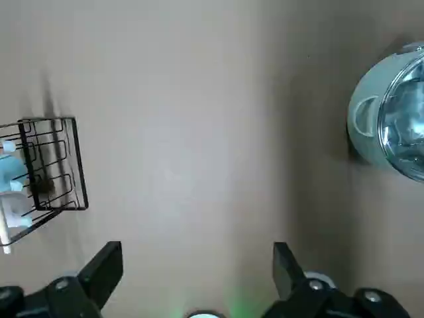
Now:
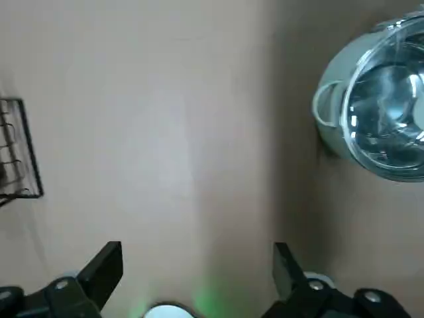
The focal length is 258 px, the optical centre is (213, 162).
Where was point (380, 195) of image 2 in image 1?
[410, 200]
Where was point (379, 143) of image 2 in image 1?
[411, 151]
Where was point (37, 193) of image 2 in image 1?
[83, 205]
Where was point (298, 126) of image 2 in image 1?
[330, 137]
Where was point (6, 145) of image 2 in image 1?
[57, 160]
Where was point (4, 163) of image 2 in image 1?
[53, 178]
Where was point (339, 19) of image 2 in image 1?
[366, 42]
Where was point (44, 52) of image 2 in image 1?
[98, 75]
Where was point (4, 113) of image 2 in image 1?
[57, 131]
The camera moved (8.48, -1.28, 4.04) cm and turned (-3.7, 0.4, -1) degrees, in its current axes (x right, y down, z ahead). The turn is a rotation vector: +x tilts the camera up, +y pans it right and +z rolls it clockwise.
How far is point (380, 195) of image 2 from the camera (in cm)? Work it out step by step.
In image 1: (410, 200)
Lens distortion: small
Corrected for the turn = (410, 200) rotated by (3.7, -0.4, 1) degrees = (405, 186)
Disparity in x = 405 − 380 = 25 px
Pixels from centre = 405 − 213 = 192 px
Depth = (focal length × move right − pixels from centre × move ahead) / disparity = (258 × 8.48 − 192 × 4.04) / 25 = (2187.84 − 775.68) / 25 = 1412.16 / 25 = 56.5 cm
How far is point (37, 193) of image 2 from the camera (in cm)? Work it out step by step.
In image 1: (83, 205)
Lens distortion: small
Corrected for the turn = (83, 205) rotated by (3.7, -0.4, 1) degrees = (81, 186)
Disparity in x = 81 − 37 = 44 px
Pixels from centre = 81 − 213 = -132 px
Depth = (focal length × move right − pixels from centre × move ahead) / disparity = (258 × 8.48 − (-132) × 4.04) / 44 = (2187.84 − (-533.28)) / 44 = 2721.12 / 44 = 61.8 cm
